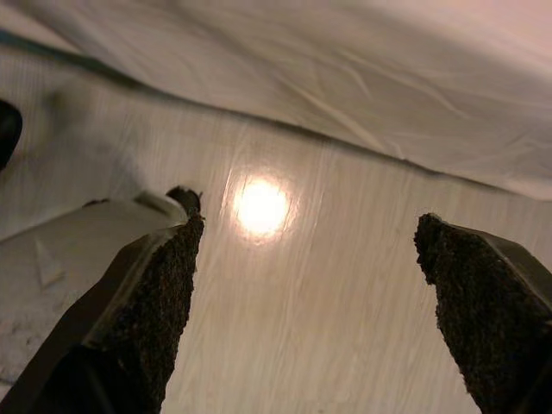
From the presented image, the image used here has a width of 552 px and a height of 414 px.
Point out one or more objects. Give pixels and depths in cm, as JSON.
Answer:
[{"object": "pale floor", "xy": [303, 285], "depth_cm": 70.1}]

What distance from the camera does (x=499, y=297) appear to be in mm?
69

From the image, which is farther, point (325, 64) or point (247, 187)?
point (247, 187)

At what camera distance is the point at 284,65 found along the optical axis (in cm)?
28.8

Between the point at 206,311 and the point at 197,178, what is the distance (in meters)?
0.257

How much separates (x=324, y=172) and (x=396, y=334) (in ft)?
1.313

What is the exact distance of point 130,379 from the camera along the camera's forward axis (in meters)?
0.064

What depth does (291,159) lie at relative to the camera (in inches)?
26.01

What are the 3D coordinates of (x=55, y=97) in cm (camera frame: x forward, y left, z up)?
(56.4, 36.1, 17.4)

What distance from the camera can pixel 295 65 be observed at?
0.284m

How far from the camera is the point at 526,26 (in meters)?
0.221

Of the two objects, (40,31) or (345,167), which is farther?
(345,167)

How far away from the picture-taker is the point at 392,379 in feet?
2.541

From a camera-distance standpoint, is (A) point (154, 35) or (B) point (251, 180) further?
(B) point (251, 180)

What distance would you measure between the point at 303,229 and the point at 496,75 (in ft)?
1.556

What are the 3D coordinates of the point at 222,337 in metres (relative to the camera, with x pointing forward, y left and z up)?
(0.677, 0.105, -0.263)

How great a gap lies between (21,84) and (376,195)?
26.08 inches

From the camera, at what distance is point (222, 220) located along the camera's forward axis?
25.46 inches
